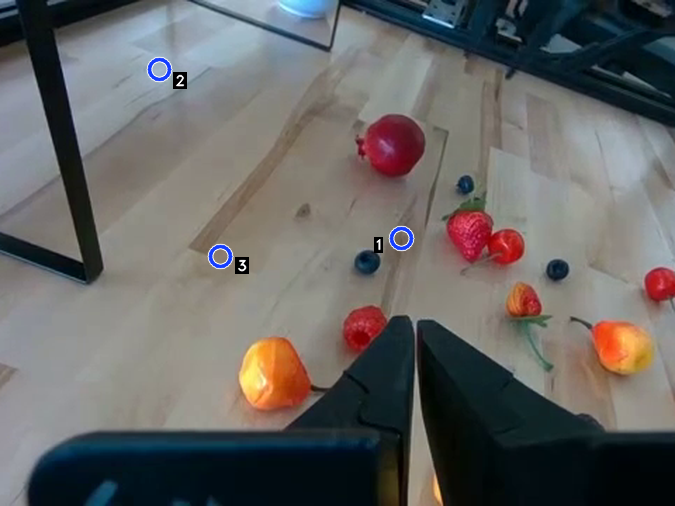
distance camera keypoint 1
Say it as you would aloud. thirty-two centimetres
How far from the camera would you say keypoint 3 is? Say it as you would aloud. twenty-seven centimetres
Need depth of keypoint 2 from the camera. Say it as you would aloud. forty-one centimetres
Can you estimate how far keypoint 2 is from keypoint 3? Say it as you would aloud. twenty-three centimetres
